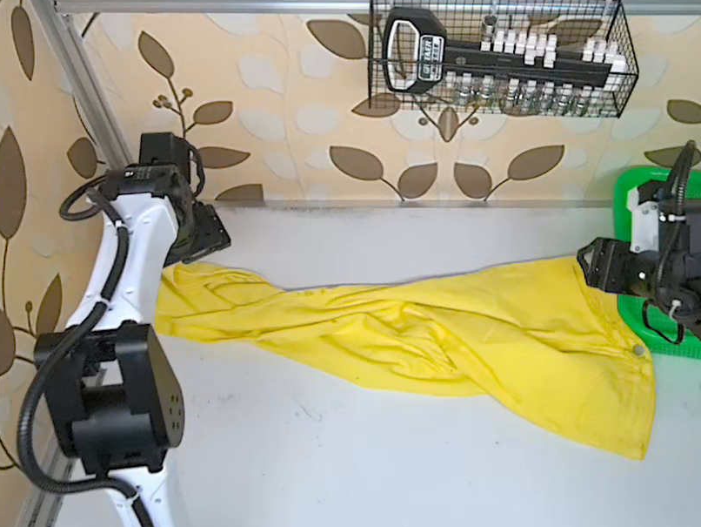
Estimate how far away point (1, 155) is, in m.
0.86
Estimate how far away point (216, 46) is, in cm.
100.8
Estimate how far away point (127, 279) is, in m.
0.57
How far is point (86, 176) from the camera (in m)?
1.09
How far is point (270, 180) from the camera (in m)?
1.23
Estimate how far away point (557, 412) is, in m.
0.94
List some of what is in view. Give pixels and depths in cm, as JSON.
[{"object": "black tool with white pegs", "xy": [419, 54], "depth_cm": 85.8}]
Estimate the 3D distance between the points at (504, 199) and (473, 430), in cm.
47.5
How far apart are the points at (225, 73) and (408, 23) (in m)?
0.37
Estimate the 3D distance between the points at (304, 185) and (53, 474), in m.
0.64
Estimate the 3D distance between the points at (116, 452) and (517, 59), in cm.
65.7
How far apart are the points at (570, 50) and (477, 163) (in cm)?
38.3
